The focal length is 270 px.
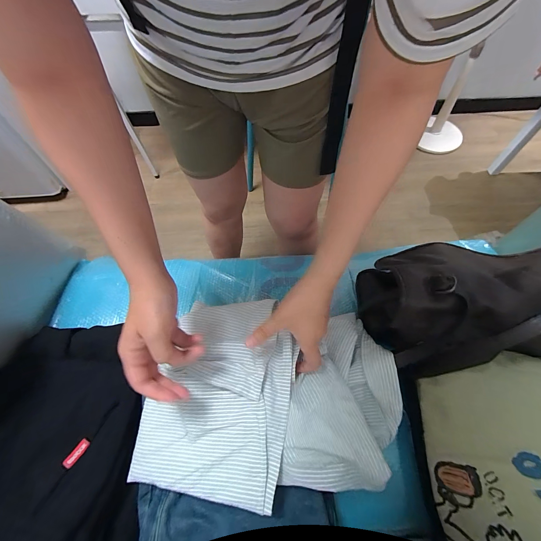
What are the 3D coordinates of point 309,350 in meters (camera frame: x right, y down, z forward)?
(0.050, 0.102, 0.342)

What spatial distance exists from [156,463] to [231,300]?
0.285 metres

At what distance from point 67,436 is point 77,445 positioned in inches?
0.91

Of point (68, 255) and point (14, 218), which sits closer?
point (14, 218)

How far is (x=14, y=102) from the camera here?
1.026m

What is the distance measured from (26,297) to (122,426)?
294 millimetres

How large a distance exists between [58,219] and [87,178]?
4.017 feet

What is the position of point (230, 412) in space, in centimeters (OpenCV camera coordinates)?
(-5.1, 18.3, 34.7)

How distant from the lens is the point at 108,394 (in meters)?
0.404

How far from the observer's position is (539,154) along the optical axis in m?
1.393

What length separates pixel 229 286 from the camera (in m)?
0.571

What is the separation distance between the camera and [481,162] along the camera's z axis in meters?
1.361

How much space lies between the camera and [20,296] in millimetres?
465

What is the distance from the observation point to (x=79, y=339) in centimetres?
46.8

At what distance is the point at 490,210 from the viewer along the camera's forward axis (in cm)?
109.7

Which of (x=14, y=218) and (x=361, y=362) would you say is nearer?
(x=361, y=362)

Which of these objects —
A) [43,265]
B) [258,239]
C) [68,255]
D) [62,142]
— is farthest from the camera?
[258,239]

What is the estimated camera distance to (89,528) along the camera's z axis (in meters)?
0.329

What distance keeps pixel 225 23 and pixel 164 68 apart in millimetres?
146

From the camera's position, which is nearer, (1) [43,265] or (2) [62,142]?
(2) [62,142]

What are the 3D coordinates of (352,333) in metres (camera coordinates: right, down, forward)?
(0.131, 0.101, 0.431)

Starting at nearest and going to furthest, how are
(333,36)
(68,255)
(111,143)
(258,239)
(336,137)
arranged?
(111,143) < (333,36) < (336,137) < (68,255) < (258,239)

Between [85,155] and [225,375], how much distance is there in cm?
29.5
